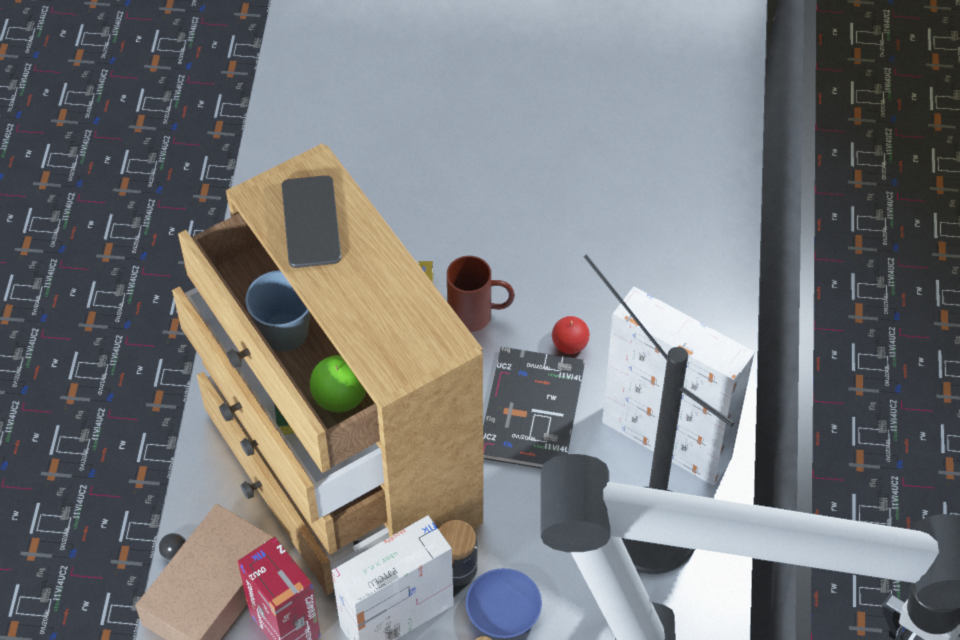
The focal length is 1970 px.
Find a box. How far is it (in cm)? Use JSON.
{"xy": [395, 584], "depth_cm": 271.8}
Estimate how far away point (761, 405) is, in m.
3.360
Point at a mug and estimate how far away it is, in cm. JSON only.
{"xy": [474, 291], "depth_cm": 306.1}
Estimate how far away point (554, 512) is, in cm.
227.1
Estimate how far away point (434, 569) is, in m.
2.756
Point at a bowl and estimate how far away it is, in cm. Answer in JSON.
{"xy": [503, 603], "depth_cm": 288.7}
